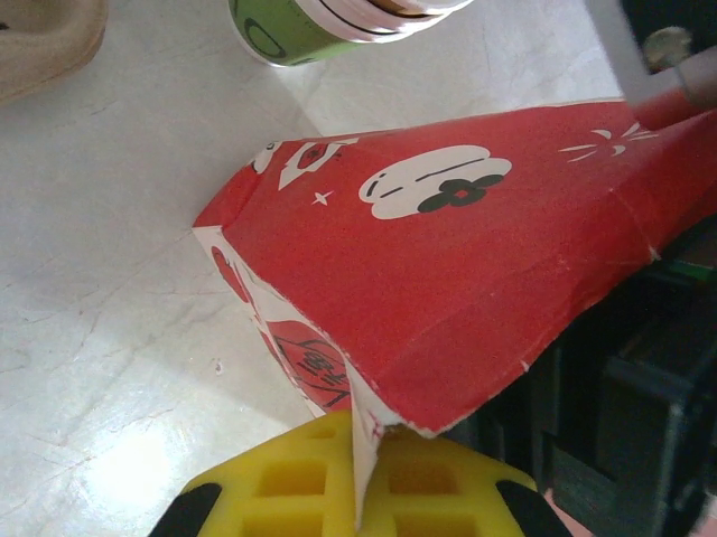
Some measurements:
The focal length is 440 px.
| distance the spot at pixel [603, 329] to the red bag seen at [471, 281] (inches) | 0.8 |
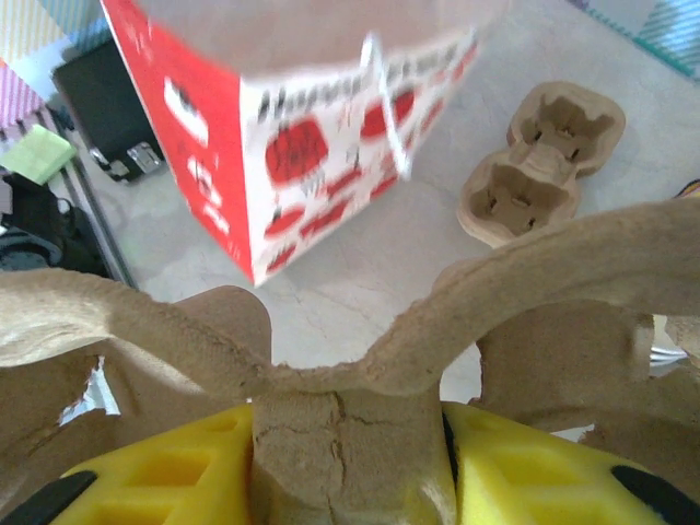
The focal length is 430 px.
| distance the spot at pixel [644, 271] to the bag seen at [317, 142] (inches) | 9.0 |
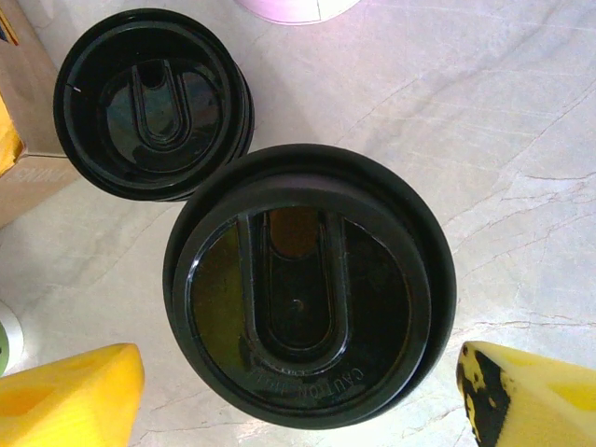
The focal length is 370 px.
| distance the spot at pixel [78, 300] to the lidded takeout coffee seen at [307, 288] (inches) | 8.4 |
